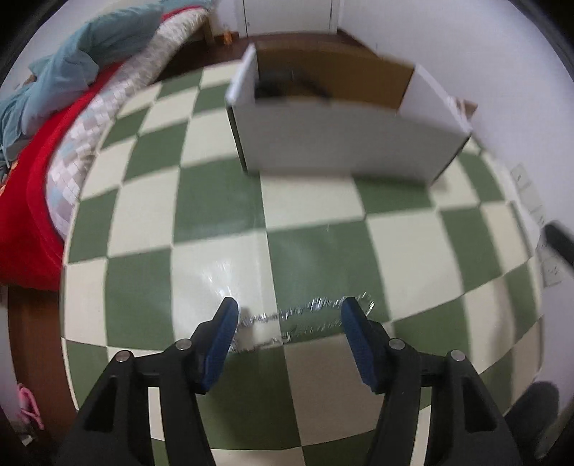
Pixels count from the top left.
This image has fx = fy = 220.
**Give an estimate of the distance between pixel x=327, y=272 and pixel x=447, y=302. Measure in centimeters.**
10.4 centimetres

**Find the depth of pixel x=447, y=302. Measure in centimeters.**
13.7 centimetres

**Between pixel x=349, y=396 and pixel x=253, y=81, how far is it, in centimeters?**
26.1 centimetres

